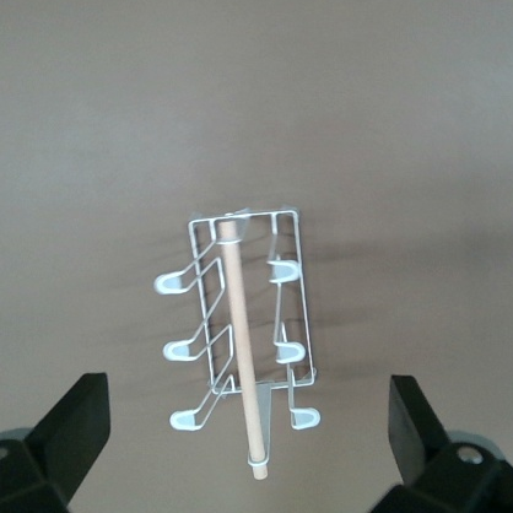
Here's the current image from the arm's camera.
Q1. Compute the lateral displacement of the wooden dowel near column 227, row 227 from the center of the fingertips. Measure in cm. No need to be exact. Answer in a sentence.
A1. Seen from the wrist camera, the wooden dowel near column 227, row 227 is offset from the fingertips by 4 cm left.

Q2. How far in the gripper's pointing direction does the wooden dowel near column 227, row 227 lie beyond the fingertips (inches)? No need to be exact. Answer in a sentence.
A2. Measured along the approach axis, the fingertips are short of the wooden dowel near column 227, row 227 by 10 in.

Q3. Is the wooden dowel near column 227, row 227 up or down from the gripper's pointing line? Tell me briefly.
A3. Move up.

